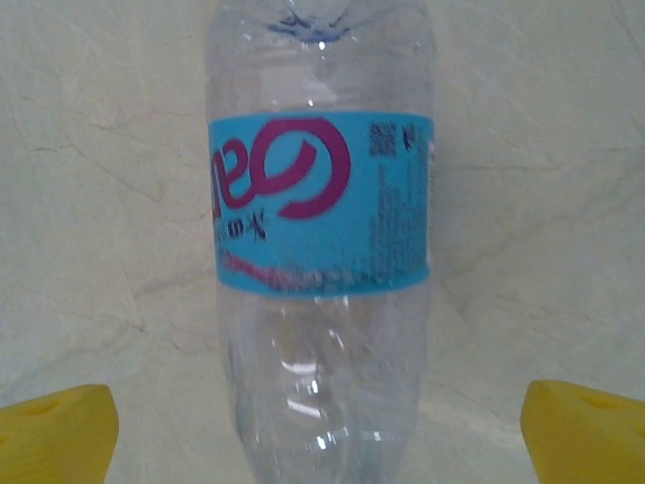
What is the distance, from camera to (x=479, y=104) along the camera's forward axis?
0.162 metres

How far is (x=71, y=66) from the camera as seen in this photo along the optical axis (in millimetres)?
222

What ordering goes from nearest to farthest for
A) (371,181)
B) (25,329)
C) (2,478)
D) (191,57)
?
(2,478), (371,181), (191,57), (25,329)

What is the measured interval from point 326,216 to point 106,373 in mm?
189

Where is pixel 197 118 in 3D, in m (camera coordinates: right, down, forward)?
(-0.058, -0.057, 0.201)

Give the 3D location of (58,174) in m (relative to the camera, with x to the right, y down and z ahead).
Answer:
(-0.142, -0.036, 0.232)

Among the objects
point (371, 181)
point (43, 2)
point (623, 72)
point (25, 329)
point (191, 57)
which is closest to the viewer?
point (371, 181)

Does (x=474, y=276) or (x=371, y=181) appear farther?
(x=474, y=276)

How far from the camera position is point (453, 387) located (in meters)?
0.176

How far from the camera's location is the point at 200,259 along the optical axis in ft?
0.682

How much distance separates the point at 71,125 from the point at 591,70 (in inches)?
9.25

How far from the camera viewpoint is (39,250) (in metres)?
0.242

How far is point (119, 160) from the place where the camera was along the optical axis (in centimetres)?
21.8

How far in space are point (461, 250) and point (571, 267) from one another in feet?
0.123

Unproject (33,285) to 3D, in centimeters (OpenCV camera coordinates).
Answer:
(-16.6, 2.5, 24.7)

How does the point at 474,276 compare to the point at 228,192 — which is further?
the point at 474,276

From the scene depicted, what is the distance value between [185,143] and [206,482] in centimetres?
16.9

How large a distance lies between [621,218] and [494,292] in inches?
1.91

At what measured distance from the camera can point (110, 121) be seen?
8.54 inches

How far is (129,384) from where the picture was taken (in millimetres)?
231

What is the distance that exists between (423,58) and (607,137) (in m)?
0.069

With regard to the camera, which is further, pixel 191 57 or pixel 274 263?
pixel 191 57

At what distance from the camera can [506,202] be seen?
16.2cm
